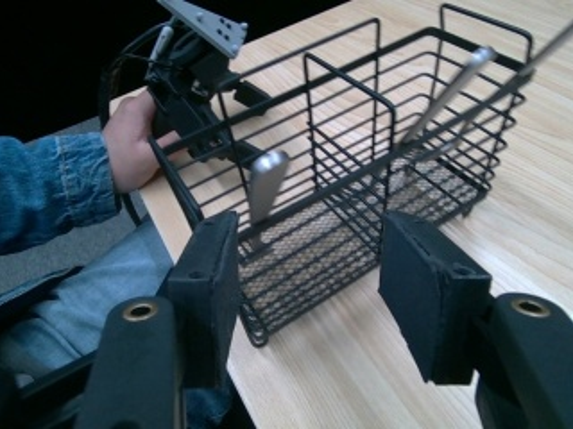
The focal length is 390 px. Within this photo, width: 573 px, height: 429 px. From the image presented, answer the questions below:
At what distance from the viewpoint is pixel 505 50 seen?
0.46 m

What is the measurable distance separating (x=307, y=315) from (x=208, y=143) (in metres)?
0.17

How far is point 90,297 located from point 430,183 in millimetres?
330

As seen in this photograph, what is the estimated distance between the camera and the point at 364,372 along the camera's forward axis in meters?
0.25

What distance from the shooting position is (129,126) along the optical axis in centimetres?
35.5

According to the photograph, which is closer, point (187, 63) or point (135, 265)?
point (187, 63)

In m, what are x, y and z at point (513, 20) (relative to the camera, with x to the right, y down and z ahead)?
(0.287, -0.247, 0.495)

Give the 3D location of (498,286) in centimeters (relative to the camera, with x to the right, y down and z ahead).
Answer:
(14.8, 5.1, 27.3)

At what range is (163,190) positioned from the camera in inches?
14.78

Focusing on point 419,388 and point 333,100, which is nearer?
point 419,388

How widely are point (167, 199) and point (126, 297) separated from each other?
0.337 feet

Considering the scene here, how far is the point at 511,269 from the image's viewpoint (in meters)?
0.28

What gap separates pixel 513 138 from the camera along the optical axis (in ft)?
1.19

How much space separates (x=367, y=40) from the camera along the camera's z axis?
51.0cm

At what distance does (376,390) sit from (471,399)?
0.179 ft

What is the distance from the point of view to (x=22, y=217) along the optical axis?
1.074ft

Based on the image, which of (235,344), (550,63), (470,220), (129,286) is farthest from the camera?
(550,63)

